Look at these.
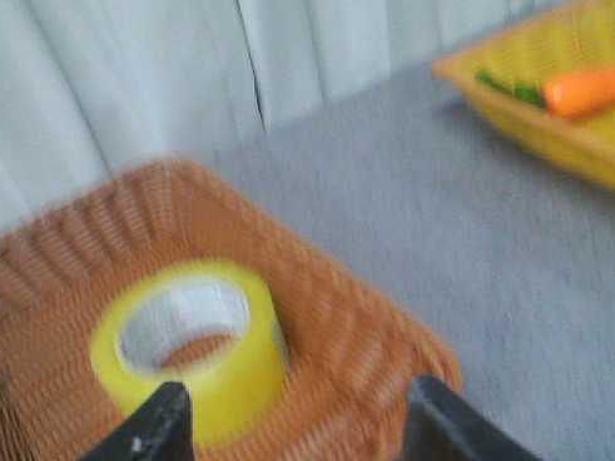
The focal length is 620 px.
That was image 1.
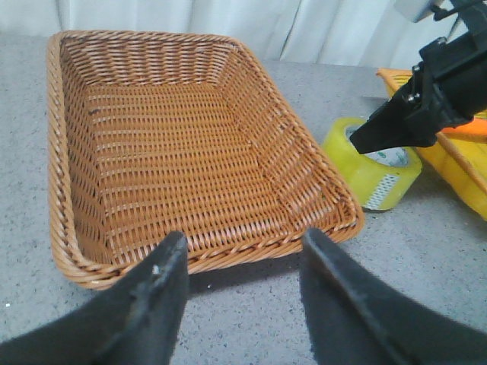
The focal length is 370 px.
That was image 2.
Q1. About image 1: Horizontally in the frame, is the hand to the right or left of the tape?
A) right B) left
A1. A) right

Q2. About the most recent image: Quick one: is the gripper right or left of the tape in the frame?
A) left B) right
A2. A) left

